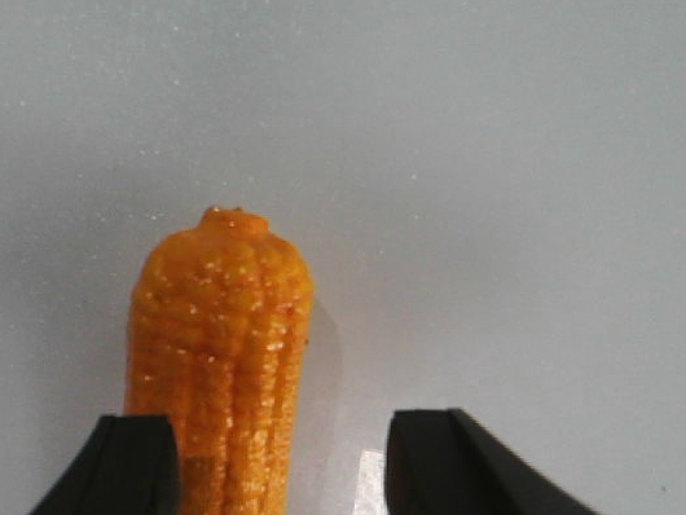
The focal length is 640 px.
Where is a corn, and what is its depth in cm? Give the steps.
Pixel: (221, 299)
Opposite edges: (125, 401), (292, 422)
Apparent size = √((292 − 125)² + (422 − 401)²) = 168 px
Actual size ≈ 4.0 cm
Distance from the camera = focal length × actual size / apparent size = 640 × 4.0 / 168 = 15.2 cm
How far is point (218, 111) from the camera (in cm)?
18.5
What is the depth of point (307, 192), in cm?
18.4
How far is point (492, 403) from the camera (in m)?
0.183
